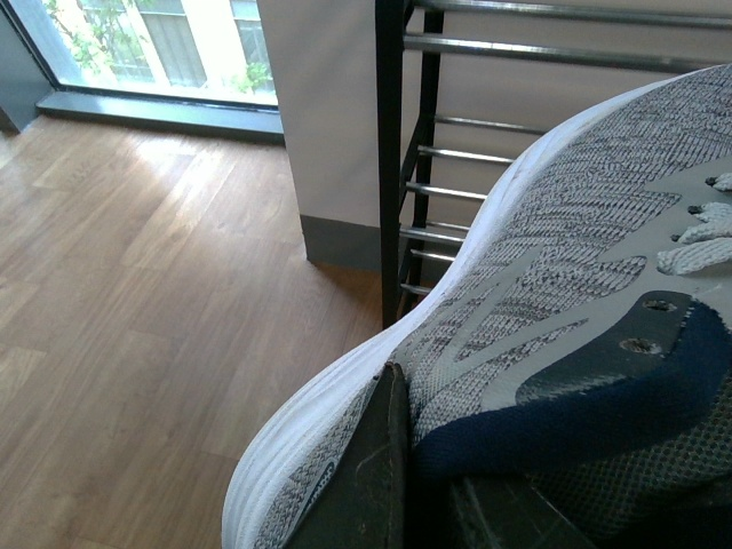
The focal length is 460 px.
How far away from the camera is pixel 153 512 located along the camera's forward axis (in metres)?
0.602

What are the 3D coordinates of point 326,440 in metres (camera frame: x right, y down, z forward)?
(-0.008, 0.034, 0.097)

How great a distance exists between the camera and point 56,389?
28.64 inches

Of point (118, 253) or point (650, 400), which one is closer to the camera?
point (650, 400)

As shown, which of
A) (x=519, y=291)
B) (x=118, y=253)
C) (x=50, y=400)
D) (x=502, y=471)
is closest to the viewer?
(x=502, y=471)

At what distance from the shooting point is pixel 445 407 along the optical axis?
73 millimetres

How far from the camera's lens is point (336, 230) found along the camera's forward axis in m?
0.676

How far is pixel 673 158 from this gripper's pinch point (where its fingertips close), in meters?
0.099

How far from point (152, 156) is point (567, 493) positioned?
1197 millimetres

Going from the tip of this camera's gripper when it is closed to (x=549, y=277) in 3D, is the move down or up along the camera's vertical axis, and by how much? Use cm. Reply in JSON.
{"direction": "up", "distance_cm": 2.2}

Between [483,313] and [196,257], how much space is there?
0.870 metres

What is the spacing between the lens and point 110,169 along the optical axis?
107.3 cm

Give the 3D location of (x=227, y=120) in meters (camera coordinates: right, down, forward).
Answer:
(-0.314, -0.361, 1.031)

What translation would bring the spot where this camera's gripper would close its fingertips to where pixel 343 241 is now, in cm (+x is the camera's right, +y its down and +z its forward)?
(-4.1, -7.8, 57.5)

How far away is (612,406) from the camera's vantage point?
2.50 inches

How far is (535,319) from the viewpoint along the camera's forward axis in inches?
3.40

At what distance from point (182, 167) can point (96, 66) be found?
0.324 meters

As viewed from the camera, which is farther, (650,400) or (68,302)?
(68,302)

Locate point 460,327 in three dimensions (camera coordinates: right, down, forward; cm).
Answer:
(1.9, 1.0, 9.4)

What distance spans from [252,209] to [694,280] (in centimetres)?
93.9

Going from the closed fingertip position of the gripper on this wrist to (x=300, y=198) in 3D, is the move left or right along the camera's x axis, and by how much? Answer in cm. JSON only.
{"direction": "left", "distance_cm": 10.6}

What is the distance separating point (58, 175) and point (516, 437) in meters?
1.288

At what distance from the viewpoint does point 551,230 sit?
11.5cm

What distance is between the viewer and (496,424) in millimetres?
66

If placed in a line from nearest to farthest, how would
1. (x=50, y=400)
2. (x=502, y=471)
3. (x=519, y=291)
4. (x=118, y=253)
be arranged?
(x=502, y=471) → (x=519, y=291) → (x=50, y=400) → (x=118, y=253)

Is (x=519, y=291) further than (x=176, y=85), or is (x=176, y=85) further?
(x=176, y=85)

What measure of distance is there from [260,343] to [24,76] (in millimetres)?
857
